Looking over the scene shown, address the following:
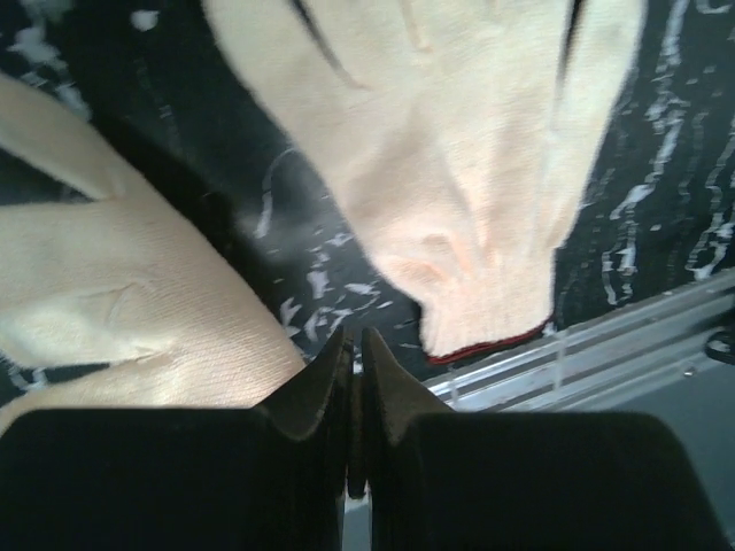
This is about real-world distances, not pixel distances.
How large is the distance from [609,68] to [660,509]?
18.7 centimetres

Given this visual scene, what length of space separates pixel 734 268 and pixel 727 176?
0.258 feet

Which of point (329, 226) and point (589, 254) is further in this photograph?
point (589, 254)

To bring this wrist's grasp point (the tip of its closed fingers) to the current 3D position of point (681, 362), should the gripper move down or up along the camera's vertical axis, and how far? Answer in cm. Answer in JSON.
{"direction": "down", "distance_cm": 4.1}

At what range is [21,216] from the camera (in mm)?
129

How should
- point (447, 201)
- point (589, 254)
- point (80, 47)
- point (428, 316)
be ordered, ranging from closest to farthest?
point (80, 47), point (447, 201), point (428, 316), point (589, 254)

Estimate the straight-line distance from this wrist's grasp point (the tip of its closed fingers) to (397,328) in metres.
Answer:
0.08

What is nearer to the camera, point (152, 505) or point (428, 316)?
point (152, 505)

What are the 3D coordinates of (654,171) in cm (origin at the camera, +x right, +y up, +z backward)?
(14.2, 5.2, -21.4)

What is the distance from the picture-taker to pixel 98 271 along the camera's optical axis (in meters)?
0.13

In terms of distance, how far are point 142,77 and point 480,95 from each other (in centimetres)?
11.3

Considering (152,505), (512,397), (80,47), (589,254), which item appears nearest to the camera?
(152,505)

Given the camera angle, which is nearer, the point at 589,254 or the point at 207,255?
the point at 207,255

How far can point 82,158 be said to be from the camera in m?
0.13

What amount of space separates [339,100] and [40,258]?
10.4cm

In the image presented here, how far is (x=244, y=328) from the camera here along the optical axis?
14.8 centimetres

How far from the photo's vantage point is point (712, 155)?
0.720 feet

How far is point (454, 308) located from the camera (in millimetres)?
212

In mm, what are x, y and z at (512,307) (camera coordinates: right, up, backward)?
(75, -13, -218)

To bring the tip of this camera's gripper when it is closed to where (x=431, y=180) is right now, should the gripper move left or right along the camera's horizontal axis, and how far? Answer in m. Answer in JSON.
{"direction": "right", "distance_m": 0.029}

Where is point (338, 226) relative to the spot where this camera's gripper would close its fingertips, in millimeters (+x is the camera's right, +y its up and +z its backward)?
(-8, 40, -34)

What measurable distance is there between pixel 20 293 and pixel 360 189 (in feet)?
0.38

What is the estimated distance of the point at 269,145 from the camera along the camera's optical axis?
15.8 centimetres

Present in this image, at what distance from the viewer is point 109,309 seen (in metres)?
0.14

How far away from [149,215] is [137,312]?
0.03 m

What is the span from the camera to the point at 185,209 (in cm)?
16.3

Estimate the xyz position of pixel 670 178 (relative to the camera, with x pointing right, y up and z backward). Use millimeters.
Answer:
(154, 50, -220)
